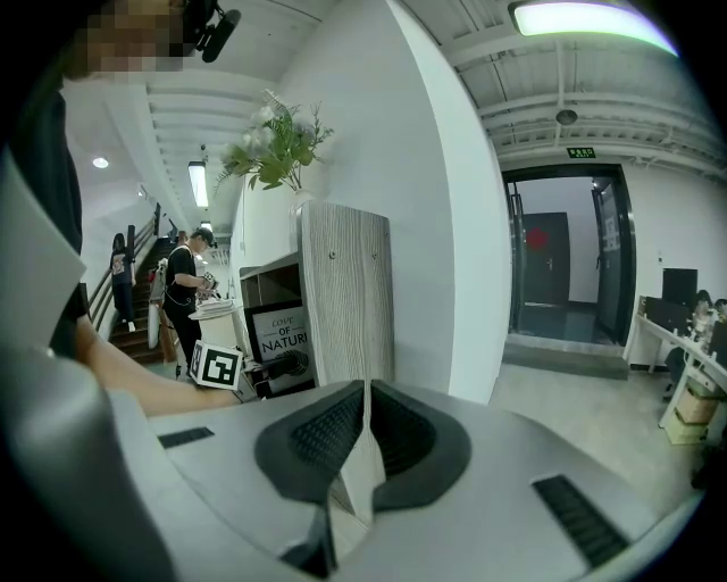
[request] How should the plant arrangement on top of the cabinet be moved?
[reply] Gently, keeping it upright.
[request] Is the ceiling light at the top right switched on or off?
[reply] The ceiling light is switched on.
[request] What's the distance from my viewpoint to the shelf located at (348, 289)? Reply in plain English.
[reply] The shelf located at (348, 289) sits about 19.0 cm away.
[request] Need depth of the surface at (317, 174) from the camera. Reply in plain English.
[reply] 35.4 cm or so.
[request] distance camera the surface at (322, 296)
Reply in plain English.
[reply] It's 16.8 cm away.
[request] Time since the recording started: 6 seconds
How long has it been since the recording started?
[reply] It has been 6 seconds since the recording started.
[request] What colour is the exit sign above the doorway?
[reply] The exit sign is green.
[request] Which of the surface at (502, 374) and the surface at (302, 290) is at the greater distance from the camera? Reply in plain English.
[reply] The more distant is the surface at (502, 374).
